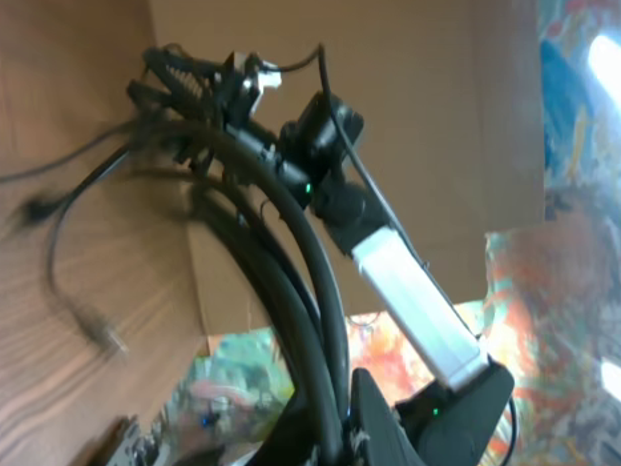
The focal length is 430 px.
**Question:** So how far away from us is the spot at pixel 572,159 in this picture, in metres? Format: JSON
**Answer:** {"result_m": 2.436}

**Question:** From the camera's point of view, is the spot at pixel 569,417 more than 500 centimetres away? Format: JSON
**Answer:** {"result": false}

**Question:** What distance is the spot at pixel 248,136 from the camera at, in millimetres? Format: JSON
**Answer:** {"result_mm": 419}

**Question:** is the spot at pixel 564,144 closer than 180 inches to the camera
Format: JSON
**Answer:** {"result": true}

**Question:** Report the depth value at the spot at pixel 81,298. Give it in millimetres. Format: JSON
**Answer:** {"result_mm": 529}

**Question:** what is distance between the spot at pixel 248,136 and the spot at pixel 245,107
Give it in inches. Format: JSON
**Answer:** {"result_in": 1.1}

